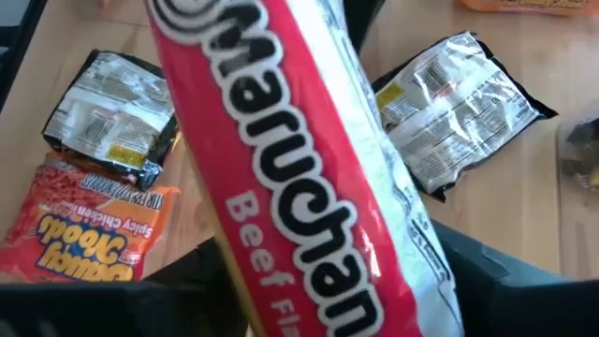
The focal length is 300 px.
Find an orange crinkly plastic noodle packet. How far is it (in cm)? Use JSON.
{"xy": [86, 230], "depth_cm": 25.3}
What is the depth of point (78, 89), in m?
0.294
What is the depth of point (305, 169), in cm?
5.2
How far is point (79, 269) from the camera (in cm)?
24.6
